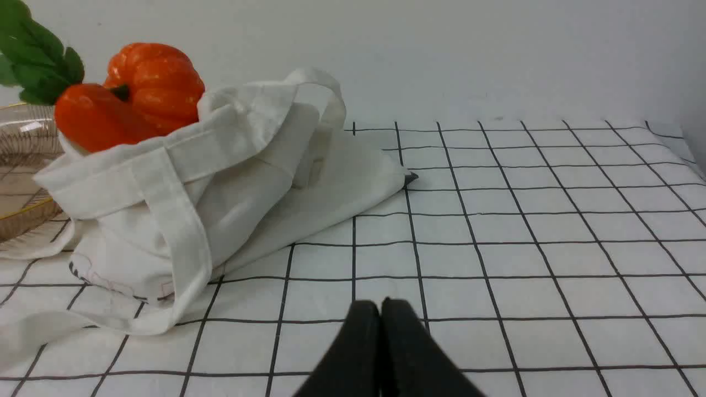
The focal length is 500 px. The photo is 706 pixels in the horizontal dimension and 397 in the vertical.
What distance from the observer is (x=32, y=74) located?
1.084 feet

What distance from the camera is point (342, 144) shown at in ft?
1.50

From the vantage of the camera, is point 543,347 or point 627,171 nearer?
point 543,347

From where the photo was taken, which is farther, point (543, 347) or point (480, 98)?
point (480, 98)

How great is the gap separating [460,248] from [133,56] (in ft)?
0.91

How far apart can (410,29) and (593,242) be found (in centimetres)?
30.0

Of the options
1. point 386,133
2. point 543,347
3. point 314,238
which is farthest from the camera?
point 386,133

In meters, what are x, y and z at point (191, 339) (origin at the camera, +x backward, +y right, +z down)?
(-0.311, -0.100, 0.084)

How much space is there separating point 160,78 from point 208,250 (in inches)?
5.09

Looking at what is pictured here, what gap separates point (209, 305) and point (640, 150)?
18.09 inches

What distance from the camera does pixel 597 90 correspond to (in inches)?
23.13

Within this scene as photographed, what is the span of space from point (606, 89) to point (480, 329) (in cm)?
40.5

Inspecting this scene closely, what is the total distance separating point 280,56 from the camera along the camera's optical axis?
569mm

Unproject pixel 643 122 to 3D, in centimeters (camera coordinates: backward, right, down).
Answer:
(-59.4, 34.3, -9.7)

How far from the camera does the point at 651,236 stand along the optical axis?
0.40 metres

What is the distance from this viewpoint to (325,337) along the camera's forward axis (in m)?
0.31

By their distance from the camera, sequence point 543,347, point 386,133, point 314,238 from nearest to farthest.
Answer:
point 543,347, point 314,238, point 386,133

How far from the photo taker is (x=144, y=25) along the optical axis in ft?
1.80

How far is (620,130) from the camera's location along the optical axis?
570mm

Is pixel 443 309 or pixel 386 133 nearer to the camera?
pixel 443 309

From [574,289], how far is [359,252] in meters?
0.15

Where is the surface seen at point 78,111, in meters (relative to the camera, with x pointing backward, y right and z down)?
(-0.326, -0.178, -0.060)

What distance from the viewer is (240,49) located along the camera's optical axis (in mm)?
565
